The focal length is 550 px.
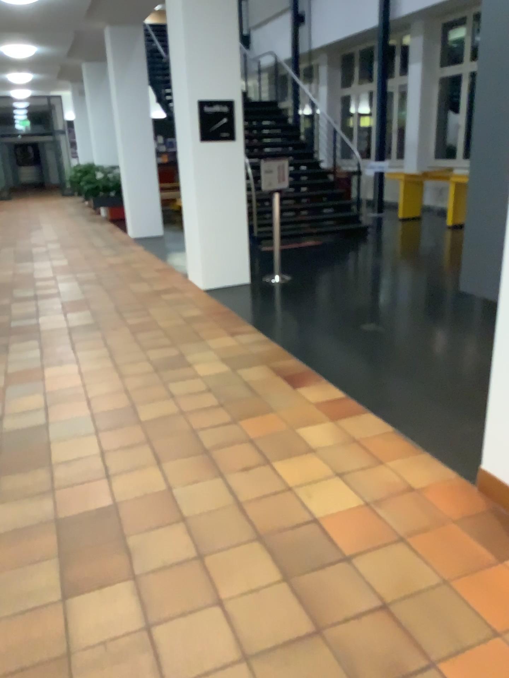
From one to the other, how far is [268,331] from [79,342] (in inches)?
62.3

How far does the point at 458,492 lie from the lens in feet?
7.96

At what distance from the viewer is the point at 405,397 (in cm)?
339

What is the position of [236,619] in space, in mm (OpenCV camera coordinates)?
(-58, 956, 1833)

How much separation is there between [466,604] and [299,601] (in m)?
0.55

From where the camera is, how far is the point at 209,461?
280 centimetres

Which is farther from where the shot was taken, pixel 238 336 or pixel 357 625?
pixel 238 336

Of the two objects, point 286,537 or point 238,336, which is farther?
point 238,336

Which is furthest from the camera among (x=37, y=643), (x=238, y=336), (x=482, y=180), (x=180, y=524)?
(x=238, y=336)

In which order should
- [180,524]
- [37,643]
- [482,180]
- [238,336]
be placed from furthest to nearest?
1. [238,336]
2. [180,524]
3. [482,180]
4. [37,643]

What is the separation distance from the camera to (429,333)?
444 cm

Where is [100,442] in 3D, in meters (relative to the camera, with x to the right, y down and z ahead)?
(-0.84, 0.61, 3.03)

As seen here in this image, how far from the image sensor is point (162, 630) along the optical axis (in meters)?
1.81

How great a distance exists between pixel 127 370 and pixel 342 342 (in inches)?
65.7

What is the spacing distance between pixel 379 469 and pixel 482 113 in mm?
1607

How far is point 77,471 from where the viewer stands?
2754mm

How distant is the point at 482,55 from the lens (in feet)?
6.91

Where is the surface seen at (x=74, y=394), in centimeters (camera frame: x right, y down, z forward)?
(-119, 42, 367)

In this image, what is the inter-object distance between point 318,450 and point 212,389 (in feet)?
3.37

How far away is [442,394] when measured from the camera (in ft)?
11.1

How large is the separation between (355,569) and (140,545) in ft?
2.77

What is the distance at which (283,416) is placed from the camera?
3236mm
